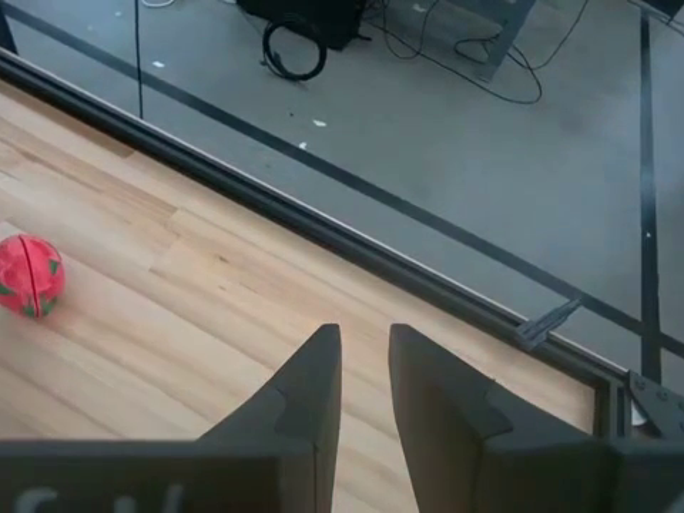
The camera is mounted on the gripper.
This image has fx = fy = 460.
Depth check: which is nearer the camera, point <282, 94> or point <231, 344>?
Point <231, 344>.
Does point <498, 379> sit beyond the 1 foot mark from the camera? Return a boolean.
True
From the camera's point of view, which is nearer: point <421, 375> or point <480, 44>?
Point <421, 375>.
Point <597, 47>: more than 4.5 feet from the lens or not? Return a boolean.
True
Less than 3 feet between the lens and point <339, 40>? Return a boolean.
False
